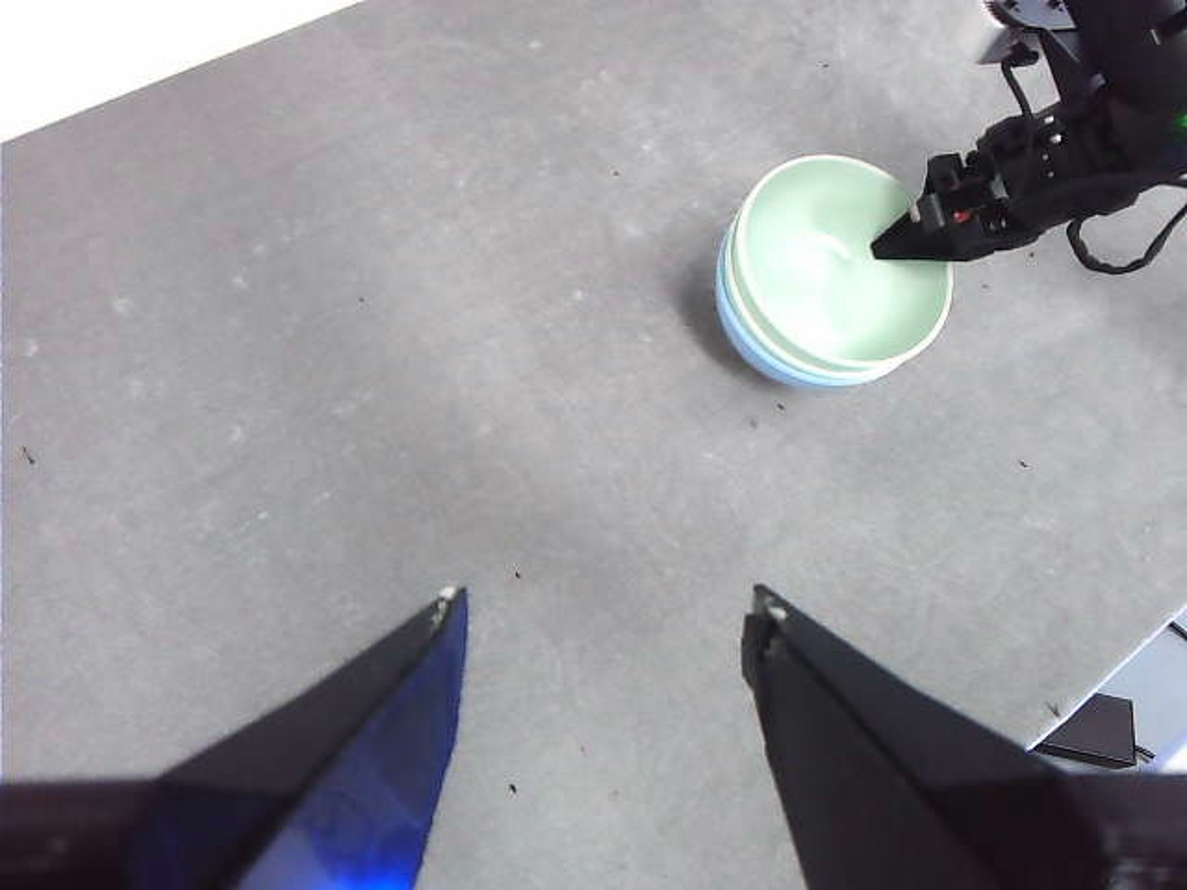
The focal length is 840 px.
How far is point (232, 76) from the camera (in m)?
0.709
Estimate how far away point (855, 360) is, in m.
0.518
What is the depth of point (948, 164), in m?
0.497
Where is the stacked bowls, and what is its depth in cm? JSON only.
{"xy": [831, 275], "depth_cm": 56.5}
